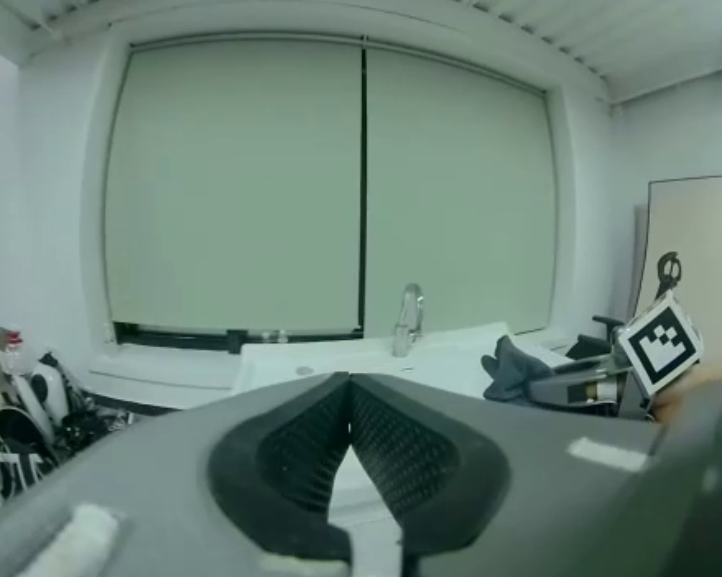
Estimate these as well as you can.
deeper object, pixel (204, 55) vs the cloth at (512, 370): pixel (204, 55)
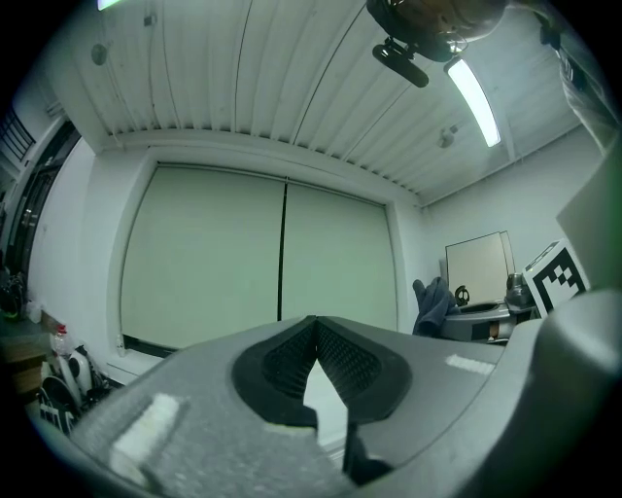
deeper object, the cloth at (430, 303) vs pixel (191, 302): pixel (191, 302)
